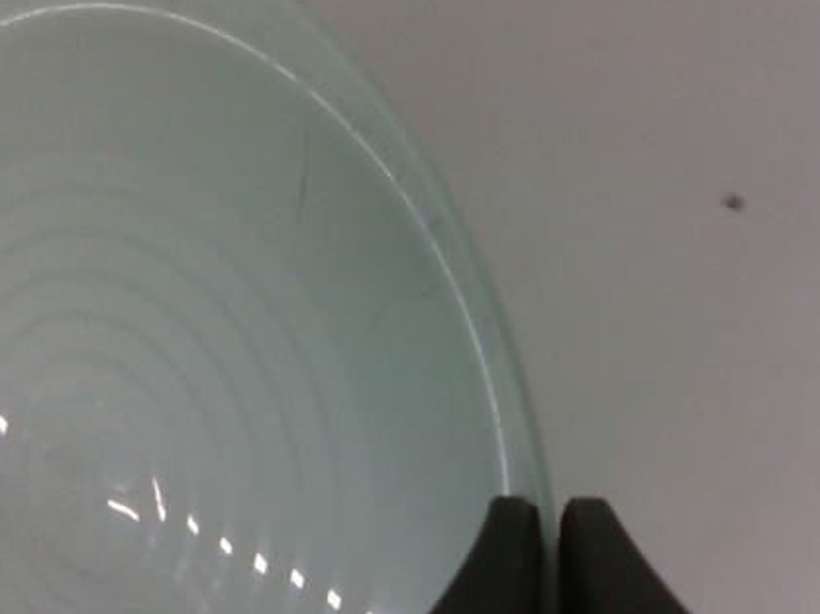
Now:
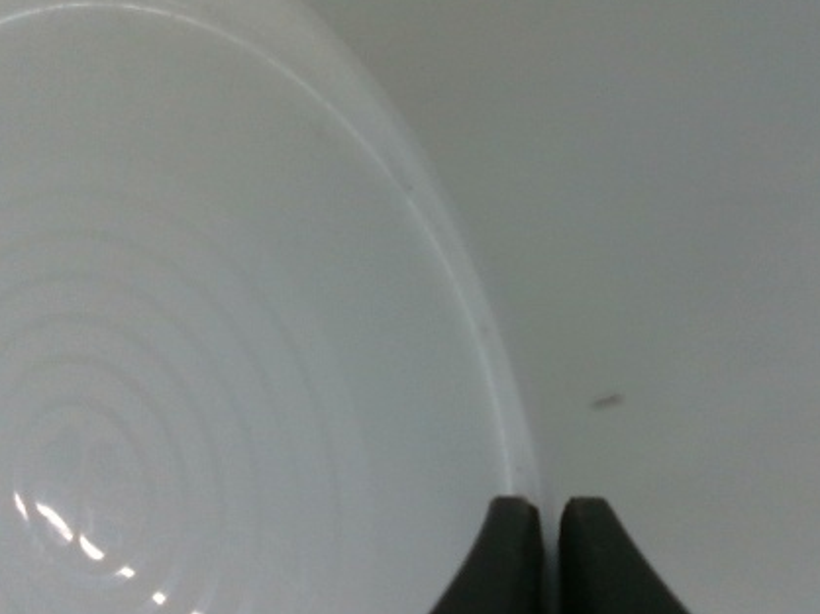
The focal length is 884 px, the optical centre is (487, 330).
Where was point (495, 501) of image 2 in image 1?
on the gripper
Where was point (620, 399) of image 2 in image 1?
[738, 197]
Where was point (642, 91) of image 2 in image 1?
out of view
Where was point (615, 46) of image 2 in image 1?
out of view
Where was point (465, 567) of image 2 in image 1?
on the gripper
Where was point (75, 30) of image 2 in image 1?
out of view
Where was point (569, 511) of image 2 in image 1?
on the gripper
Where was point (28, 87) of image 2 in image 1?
out of view
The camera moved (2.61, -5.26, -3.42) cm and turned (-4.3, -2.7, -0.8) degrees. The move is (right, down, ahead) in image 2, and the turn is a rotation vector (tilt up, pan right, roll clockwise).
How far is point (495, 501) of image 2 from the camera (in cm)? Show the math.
Match in image 1: it moves with the camera, so can't triangulate
Estimated depth ≈ 11.4 cm
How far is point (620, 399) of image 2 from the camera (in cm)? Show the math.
Match in image 1: (738, 197)
Lens distortion: small
Corrected for the turn = (738, 197) rotated by (4.3, 2.7, 0.8) degrees = (790, 130)
Shift in y = 130 − 399 = -269 px
Pixels from centre = 130 − 330 = -200 px
Depth = (focal length × move down − pixels from centre × move ahead) / shift = (884 × (-5.26) − (-200) × (-3.42)) / (-269) = (-4649.84 − 684) / (-269) = -5333.84 / (-269) = 19.8 cm
